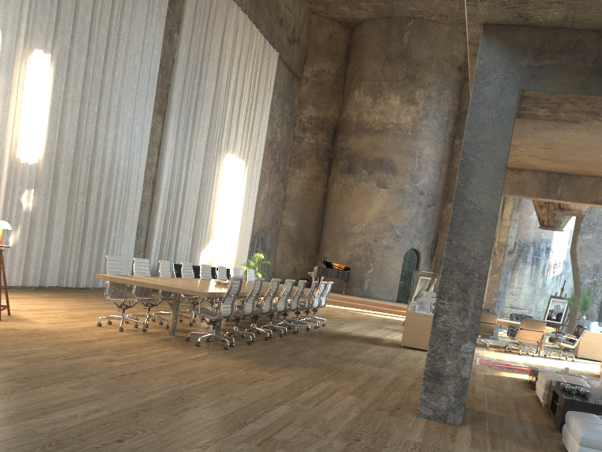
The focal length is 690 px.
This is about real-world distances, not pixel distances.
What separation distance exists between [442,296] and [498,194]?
1108 millimetres

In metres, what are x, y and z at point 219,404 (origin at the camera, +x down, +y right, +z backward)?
(1.56, -0.71, -5.92)

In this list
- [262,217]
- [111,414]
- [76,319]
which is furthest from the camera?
[262,217]

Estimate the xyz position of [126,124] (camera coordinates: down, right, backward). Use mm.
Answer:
(-2295, -4011, -16279)

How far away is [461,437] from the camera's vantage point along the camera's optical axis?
240 inches

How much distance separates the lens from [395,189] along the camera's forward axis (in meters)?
28.4

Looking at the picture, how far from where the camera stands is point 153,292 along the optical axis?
1781 cm

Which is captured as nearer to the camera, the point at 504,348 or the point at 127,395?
the point at 127,395

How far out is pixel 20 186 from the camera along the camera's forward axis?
42.4ft

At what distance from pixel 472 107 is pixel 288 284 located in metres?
6.07

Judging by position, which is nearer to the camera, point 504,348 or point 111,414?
point 111,414

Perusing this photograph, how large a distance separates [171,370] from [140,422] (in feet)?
7.56

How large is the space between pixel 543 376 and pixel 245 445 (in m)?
5.57

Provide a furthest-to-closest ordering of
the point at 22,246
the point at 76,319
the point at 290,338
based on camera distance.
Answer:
the point at 22,246 > the point at 290,338 > the point at 76,319

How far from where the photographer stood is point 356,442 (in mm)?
5314

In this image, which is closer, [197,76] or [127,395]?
[127,395]

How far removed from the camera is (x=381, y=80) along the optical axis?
28881mm

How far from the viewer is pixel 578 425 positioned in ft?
18.6

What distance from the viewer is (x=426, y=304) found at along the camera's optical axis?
22277mm

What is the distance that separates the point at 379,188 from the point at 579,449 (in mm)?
23205

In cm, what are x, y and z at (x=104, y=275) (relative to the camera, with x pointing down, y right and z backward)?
(67, -268, -942)

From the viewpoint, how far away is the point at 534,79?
6.78 metres

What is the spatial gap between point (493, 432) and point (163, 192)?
1343cm
